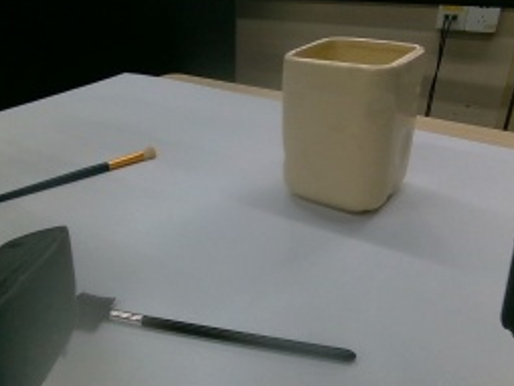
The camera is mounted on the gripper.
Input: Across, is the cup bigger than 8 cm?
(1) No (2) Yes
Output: 2
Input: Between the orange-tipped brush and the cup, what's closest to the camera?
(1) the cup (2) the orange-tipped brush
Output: 1
